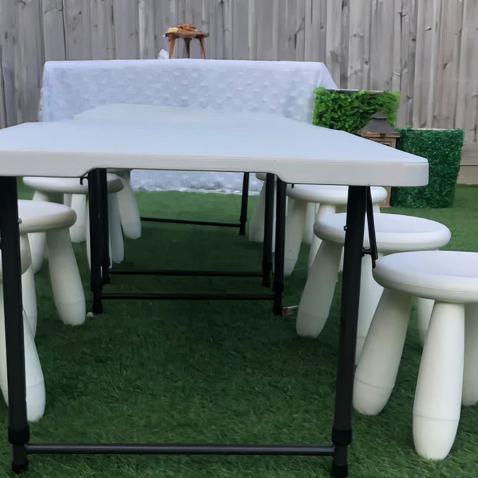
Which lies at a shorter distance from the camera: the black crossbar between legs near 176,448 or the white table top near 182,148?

the white table top

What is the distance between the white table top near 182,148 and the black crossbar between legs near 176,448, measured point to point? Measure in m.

0.45 meters

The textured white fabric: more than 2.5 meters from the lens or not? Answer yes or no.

yes

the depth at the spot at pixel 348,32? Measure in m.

4.60 meters

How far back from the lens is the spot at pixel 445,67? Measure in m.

4.60 meters

